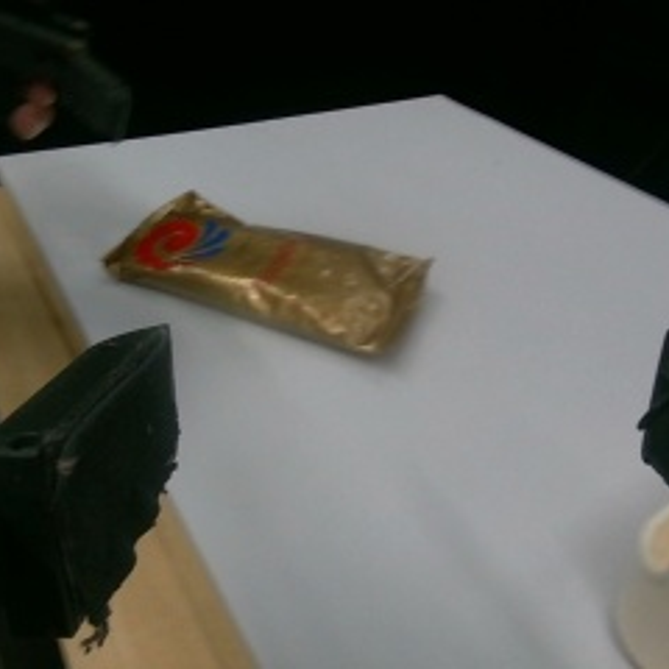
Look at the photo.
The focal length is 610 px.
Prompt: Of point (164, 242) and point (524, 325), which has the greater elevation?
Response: The one that's higher is point (164, 242).

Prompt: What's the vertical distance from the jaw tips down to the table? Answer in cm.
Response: The tool tip's height over the table is 15.5 cm.

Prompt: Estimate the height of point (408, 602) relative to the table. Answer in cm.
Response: Point (408, 602) is 0.0 cm above the table.

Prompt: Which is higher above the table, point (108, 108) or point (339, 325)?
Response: The one that's higher is point (108, 108).

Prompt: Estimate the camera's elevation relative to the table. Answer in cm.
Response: The camera is 22.9 cm above the table.

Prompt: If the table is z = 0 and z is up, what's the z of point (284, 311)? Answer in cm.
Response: Relative to the table, the height of point (284, 311) is 1.6 cm.

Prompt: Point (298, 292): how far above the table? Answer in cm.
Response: Relative to the table, the height of point (298, 292) is 2.3 cm.

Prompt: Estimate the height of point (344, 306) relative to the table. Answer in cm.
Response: Measured up from the table, point (344, 306) is at 2.2 cm.

